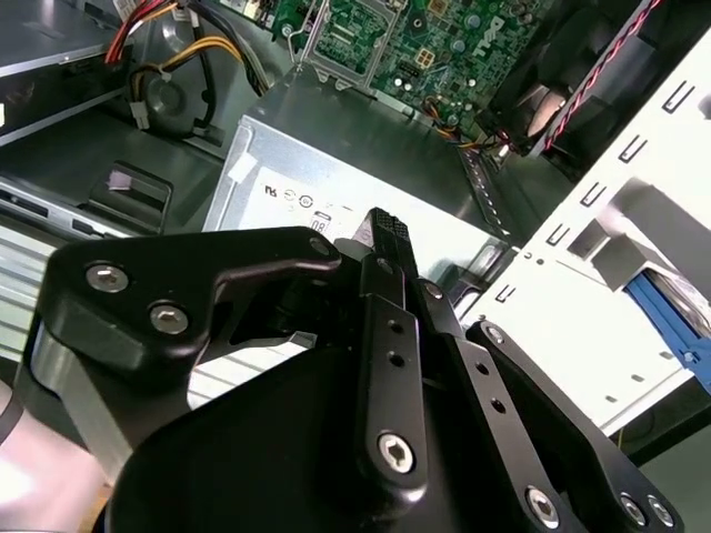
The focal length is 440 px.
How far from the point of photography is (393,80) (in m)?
0.299

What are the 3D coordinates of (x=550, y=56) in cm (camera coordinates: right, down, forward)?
(9.5, -10.1, 21.1)

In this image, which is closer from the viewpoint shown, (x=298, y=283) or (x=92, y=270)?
(x=92, y=270)

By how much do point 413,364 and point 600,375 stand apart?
0.481 m

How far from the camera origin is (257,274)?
9.5 cm

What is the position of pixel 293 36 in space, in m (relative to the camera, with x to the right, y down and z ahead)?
(-0.040, -0.153, 0.292)

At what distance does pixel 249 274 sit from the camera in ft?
0.306

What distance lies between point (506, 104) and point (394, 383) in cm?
22.0

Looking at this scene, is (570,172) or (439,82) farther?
(439,82)

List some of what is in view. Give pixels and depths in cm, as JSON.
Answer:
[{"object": "pale fixture", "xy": [600, 268], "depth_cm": 38.7}]

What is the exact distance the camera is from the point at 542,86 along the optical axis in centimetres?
23.7

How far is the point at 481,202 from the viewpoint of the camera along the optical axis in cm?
24.6

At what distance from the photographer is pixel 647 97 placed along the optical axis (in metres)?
0.163

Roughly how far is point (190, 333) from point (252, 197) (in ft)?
0.483

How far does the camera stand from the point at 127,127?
0.330m

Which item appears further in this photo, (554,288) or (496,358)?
(554,288)

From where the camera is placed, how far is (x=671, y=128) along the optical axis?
166mm

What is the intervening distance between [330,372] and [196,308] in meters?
0.028
